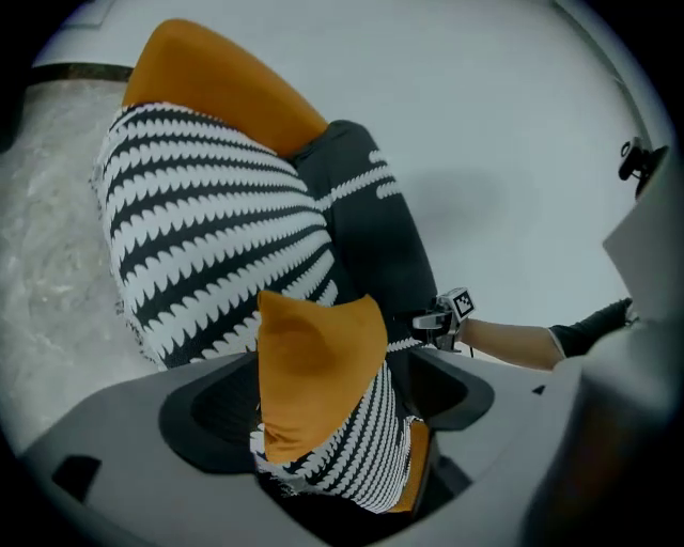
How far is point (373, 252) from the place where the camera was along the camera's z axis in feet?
1.79

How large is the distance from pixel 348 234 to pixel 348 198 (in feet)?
0.40

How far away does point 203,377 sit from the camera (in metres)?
0.05

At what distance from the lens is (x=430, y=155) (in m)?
0.50

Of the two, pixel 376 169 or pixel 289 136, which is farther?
pixel 376 169

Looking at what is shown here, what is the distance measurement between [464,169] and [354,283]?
653 mm

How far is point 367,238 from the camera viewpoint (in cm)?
53.6

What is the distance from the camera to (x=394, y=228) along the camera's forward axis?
1.706 feet

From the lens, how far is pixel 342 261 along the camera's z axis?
555 mm

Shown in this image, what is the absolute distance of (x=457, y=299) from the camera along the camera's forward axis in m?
0.34

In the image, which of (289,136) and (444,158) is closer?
(289,136)

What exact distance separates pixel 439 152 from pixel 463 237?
0.38 meters

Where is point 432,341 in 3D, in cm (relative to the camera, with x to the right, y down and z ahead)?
(23.4, 17.4, 36.3)

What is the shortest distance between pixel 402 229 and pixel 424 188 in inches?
9.53

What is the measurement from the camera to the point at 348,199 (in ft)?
1.66

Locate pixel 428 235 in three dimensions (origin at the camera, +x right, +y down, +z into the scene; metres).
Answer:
(0.380, -0.166, 0.645)

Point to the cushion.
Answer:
(315, 368)
